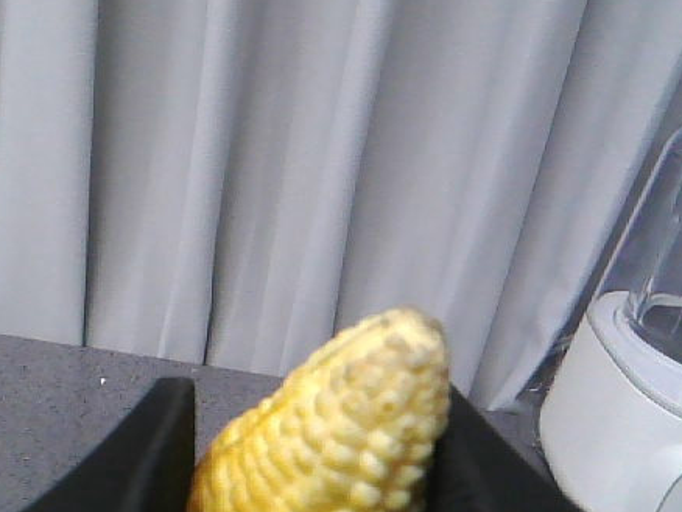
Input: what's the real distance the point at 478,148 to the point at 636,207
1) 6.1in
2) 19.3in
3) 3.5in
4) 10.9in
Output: 1)
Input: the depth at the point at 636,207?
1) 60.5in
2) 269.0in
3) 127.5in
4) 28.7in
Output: 4)
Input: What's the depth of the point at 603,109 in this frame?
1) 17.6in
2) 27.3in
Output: 2)
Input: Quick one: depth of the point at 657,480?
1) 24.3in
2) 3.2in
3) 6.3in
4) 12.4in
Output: 1)
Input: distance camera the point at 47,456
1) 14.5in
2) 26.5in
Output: 2)
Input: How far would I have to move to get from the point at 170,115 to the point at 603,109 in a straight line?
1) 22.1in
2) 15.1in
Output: 2)
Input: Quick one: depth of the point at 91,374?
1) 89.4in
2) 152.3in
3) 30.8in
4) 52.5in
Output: 3)
